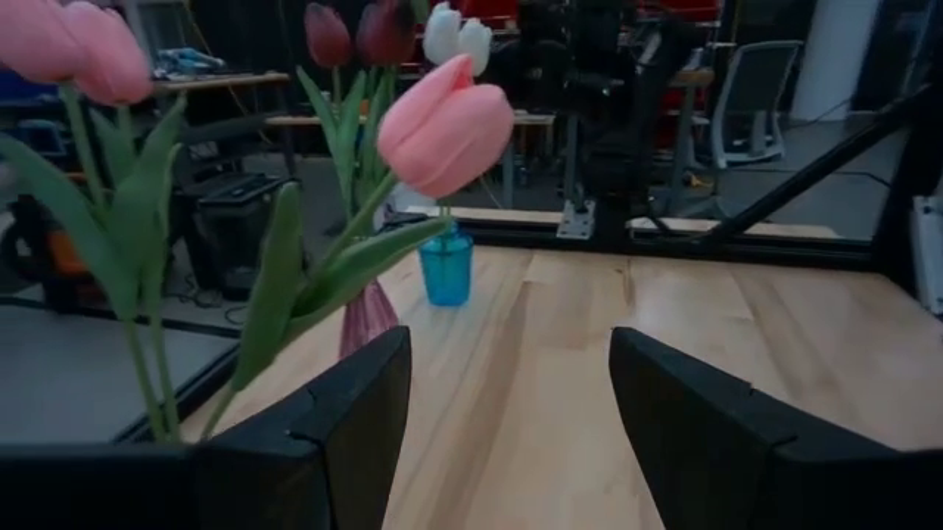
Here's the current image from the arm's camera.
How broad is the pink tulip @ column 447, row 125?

4.3 centimetres.

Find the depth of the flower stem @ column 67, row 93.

21.3 centimetres.

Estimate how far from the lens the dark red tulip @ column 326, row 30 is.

36.2 centimetres.

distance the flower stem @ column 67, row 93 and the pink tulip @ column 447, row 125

18.9 centimetres.

